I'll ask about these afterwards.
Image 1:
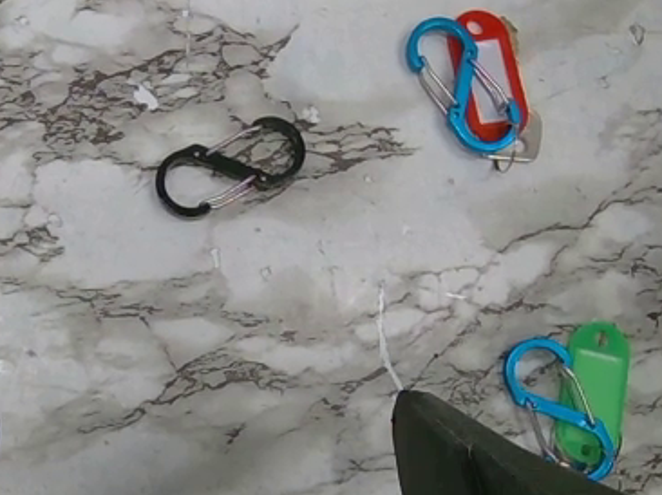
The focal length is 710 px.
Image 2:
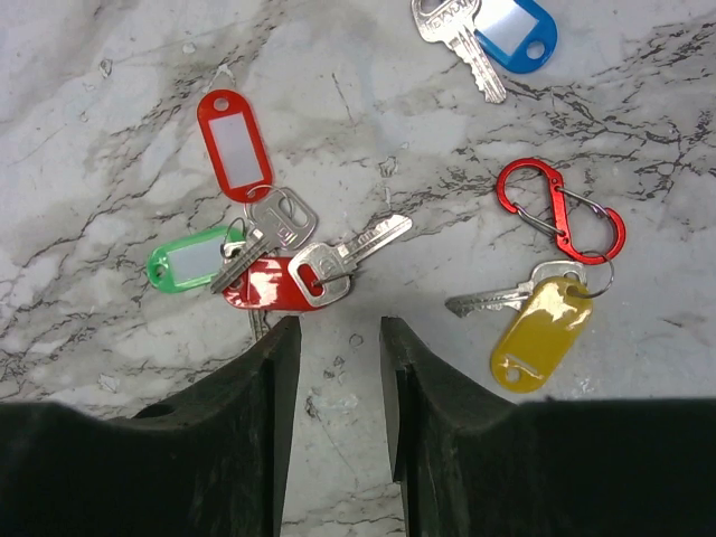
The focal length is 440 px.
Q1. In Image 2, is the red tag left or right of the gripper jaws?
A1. left

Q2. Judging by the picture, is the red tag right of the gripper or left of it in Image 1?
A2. right

